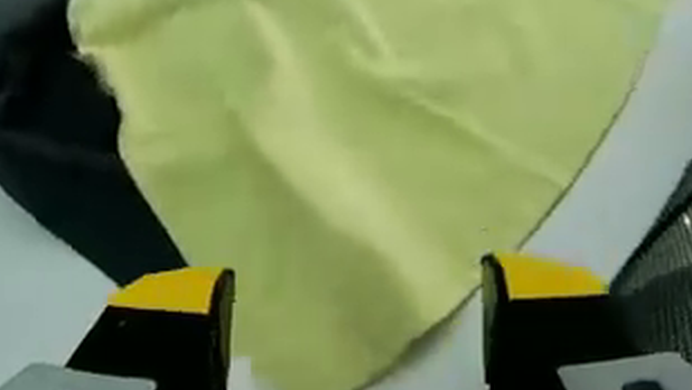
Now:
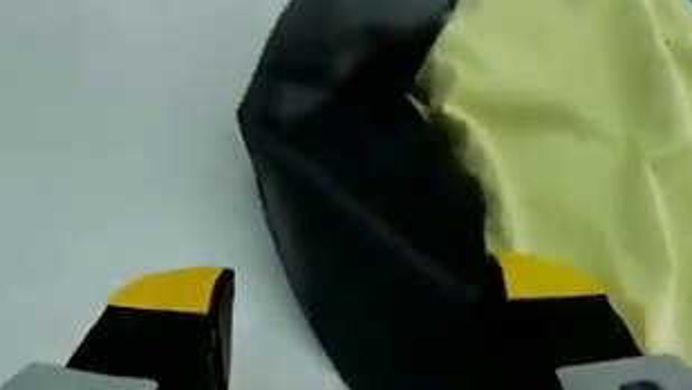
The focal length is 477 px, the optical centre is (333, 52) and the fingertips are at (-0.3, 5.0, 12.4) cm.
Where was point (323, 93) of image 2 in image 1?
[7, 90]
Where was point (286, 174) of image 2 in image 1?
[10, 152]
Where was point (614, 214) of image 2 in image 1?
[234, 52]
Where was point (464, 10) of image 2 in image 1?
out of view
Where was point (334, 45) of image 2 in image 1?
[3, 56]
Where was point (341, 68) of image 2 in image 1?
[16, 64]
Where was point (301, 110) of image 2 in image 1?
out of view
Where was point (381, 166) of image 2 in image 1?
[67, 110]
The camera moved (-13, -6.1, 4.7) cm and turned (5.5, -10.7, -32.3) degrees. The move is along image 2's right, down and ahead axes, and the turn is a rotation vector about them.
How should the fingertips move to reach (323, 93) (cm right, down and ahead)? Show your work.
Same point in image 1: (7, 90)
Lens distortion: too large to triangulate
Depth ≈ 19.9 cm
Right of the camera = (x - centre x) × depth / focal length = (323 - 333) × 19.9 / 477 = -0.4 cm
Down from the camera = (y - centre y) × depth / focal length = (93 - 52) × 19.9 / 477 = 1.7 cm
Offset = (right, down, depth) - fingertips = (-0.4, 1.7, 19.9) - (-0.3, 5.0, 12.4) = (-0.1, -3.3, 7.5) cm
Between the fingers? no
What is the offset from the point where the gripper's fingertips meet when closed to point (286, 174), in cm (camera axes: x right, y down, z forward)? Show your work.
Same point in image 1: (10, 152)
Lens distortion: too large to triangulate
Depth ≈ 17.1 cm
Right of the camera = (x - centre x) × depth / focal length = (286 - 333) × 17.1 / 477 = -1.7 cm
Down from the camera = (y - centre y) × depth / focal length = (174 - 52) × 17.1 / 477 = 4.4 cm
Offset = (right, down, depth) - fingertips = (-1.7, 4.4, 17.1) - (-0.3, 5.0, 12.4) = (-1.4, -0.6, 4.7) cm
Between the fingers? no
